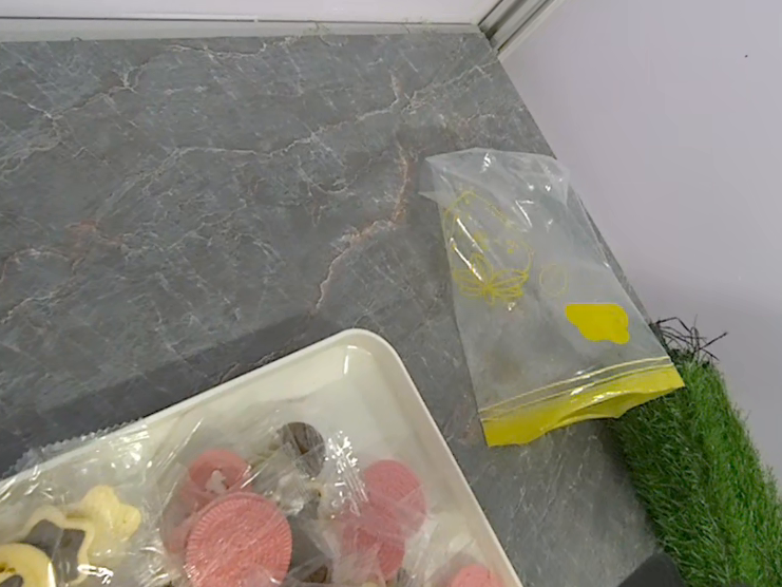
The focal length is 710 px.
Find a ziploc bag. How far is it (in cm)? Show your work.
Pixel: (564, 349)
Edge pixels: (517, 153), (586, 418)
Size in the image = √((586 − 517)² + (418 − 153)²) = 274 px
Real size ≈ 19.8 cm
Depth = focal length × real size ÷ size in the image = 710 × 19.8 ÷ 274 = 51.3 cm
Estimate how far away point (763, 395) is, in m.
0.747
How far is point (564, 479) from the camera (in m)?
0.525
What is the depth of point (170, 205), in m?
0.398
